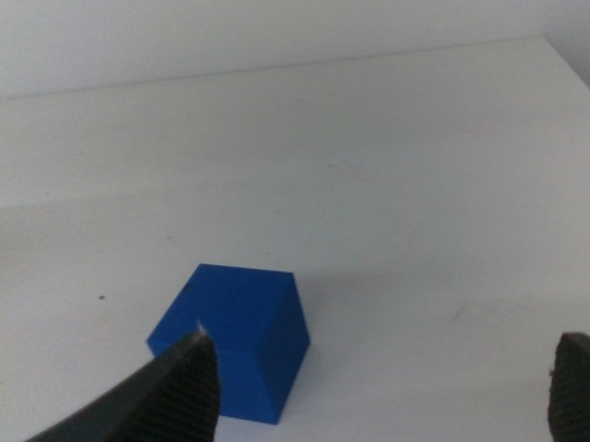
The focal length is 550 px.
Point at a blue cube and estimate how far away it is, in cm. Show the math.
Location: (237, 301)
Opposite edges: (169, 309), (301, 362)
Span in pixels = sqrt((301 - 169)^2 + (362 - 309)^2) = 142 px
True span: about 6.8 cm
Distance = focal length * true span / span in pixels = 550 * 6.8 / 142 = 26.3 cm
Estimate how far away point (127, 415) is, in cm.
8.2
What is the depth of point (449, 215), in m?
0.358
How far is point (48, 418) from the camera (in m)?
0.268
